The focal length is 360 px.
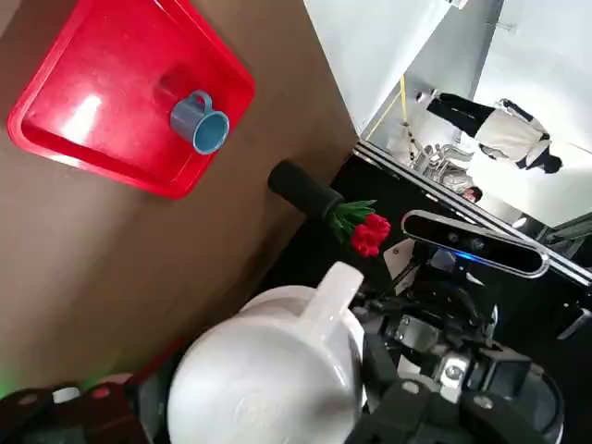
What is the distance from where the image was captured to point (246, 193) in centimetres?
92.0

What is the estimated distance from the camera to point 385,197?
4.308 feet

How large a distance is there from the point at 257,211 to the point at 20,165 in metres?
0.625

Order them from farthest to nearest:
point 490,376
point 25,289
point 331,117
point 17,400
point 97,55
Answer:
1. point 331,117
2. point 25,289
3. point 97,55
4. point 490,376
5. point 17,400

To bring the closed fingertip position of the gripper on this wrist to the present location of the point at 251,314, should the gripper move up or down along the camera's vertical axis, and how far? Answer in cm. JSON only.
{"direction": "up", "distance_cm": 2.1}

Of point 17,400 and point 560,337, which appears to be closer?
point 17,400

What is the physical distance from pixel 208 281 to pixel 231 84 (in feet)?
1.902

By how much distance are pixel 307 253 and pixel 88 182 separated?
35.68 inches

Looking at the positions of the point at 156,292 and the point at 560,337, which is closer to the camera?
the point at 156,292

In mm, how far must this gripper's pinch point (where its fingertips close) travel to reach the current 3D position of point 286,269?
1218

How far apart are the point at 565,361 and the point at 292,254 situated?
0.950 meters

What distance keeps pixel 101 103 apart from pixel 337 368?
509 mm

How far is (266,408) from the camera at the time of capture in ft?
0.375

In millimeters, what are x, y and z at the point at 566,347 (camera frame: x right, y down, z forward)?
(849, 380, 1122)

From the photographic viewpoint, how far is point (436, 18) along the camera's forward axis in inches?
49.21

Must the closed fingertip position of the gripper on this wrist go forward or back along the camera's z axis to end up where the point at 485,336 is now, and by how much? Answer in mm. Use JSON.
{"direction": "forward", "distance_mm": 123}

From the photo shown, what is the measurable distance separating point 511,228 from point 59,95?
1.250 metres

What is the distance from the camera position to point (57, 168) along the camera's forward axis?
1.597 ft

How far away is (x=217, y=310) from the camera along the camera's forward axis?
3.945 ft

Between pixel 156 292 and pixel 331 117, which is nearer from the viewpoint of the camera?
pixel 156 292

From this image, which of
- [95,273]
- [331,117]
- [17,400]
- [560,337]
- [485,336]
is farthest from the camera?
[560,337]

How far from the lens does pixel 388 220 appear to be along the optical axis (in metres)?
1.296

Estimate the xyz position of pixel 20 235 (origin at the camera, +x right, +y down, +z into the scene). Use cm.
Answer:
(-38.8, 1.2, 49.8)

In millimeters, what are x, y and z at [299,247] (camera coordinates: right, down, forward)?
(6, 77, 1369)

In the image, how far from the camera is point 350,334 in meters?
0.137

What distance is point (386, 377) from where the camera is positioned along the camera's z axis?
0.358ft

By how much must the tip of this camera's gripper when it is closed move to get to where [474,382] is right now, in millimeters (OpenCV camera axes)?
(126, 53, 81)
